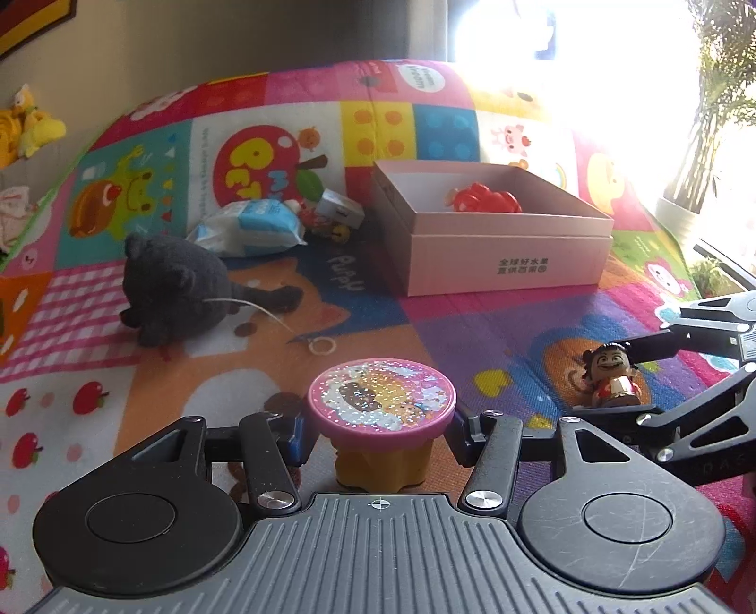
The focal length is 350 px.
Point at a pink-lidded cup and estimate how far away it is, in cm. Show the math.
Pixel: (382, 412)
Edges: (317, 425), (447, 425)
Apparent size = 447 - 317 = 130 px
Physical size: about 4.2 cm
Distance from the camera = focal length * physical size / apparent size = 350 * 4.2 / 130 = 11.3 cm
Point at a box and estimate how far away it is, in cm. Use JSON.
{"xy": [442, 250], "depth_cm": 25.1}
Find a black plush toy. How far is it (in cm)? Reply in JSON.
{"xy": [169, 274], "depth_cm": 18.4}
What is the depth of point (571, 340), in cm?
23.0
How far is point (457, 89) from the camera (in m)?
0.448
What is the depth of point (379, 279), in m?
0.296
